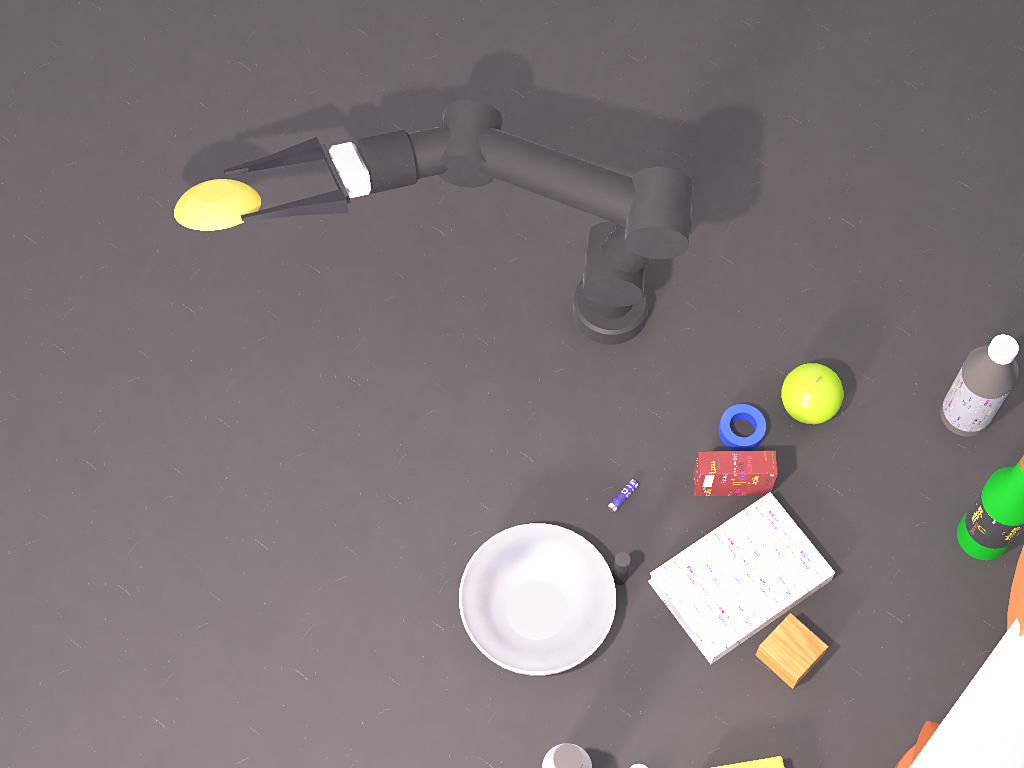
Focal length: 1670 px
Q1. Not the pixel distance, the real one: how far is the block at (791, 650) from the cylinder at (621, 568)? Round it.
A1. 0.2 m.

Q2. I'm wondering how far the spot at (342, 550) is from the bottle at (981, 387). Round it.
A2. 0.7 m.

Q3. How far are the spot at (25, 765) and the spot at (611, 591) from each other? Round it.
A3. 0.7 m.

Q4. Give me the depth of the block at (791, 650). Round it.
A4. 1.8 m.

